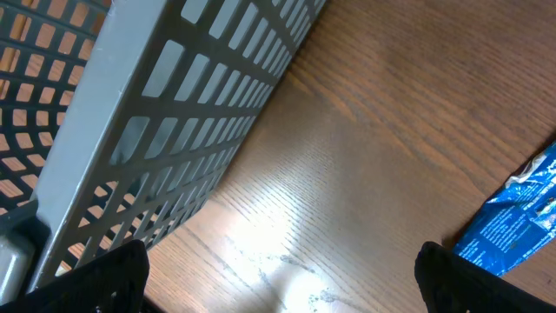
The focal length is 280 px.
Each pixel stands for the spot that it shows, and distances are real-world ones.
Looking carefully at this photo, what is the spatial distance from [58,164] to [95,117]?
0.02m

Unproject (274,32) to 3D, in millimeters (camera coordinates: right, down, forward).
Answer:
(-4, -92, 208)

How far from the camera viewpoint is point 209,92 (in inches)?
6.72

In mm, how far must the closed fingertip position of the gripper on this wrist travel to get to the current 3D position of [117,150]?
77

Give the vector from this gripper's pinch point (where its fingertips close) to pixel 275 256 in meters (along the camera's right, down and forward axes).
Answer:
(-0.005, 0.096, 0.272)

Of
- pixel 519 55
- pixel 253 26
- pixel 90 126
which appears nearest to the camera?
pixel 90 126

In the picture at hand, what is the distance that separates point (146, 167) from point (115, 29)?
79 mm

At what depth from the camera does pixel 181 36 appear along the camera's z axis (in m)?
0.11

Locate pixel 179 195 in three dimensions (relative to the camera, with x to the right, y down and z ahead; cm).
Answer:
(-8.4, 3.2, 23.4)

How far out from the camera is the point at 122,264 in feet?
0.28

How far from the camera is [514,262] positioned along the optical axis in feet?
0.89

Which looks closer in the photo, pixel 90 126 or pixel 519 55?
pixel 90 126

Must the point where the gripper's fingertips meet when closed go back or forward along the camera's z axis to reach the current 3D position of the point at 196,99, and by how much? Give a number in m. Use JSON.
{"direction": "forward", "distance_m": 0.061}

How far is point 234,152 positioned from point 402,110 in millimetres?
197

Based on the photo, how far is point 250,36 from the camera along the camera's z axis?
0.17 m

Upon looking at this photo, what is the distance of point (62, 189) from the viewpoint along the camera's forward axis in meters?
0.10

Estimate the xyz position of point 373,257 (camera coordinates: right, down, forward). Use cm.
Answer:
(11.1, 12.0, 33.5)

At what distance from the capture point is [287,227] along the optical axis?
1.179ft

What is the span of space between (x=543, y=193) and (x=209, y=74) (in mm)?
323

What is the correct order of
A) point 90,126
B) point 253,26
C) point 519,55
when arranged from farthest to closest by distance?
point 519,55 → point 253,26 → point 90,126

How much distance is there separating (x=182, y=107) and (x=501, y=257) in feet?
1.05

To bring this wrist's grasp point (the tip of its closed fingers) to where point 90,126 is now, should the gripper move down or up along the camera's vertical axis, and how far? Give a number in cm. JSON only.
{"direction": "up", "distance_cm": 4.4}

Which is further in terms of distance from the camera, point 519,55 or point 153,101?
point 519,55

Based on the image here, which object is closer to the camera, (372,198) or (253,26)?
(253,26)

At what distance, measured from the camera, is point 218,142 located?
24.7 cm

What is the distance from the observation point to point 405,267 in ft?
1.07

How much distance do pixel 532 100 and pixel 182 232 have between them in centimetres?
44.0
